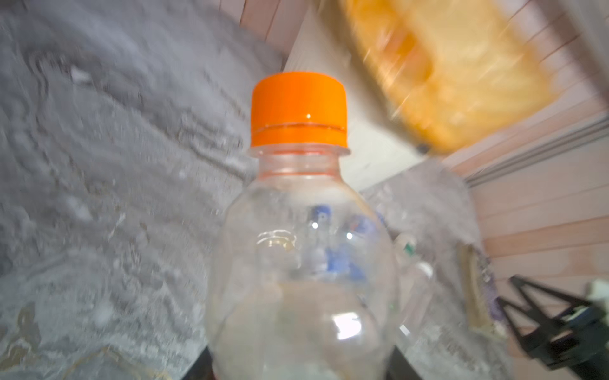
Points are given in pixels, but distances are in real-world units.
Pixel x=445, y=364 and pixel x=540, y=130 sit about 26.5 in from each other.
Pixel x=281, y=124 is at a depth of 2.8 in.
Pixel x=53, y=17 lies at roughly 11.8 in from the camera.
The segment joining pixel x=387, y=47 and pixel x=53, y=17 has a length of 17.8 in.
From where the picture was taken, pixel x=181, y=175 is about 12.1 in away.
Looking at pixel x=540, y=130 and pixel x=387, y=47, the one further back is pixel x=540, y=130.
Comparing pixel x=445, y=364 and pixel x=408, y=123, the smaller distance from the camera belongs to pixel x=408, y=123.
